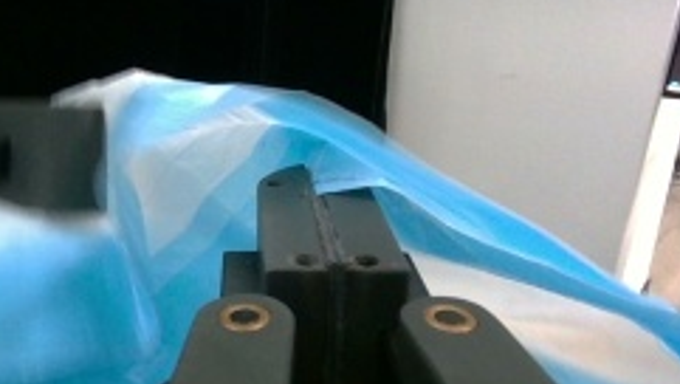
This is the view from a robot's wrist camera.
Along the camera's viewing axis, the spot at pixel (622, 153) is 66.9in out.
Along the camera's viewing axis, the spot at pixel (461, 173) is 75.3in out.
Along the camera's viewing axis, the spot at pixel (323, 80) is 64.6in out.
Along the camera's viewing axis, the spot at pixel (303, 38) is 63.9in out.
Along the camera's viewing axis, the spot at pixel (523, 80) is 69.7in out.
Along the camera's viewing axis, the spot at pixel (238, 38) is 61.1in out.
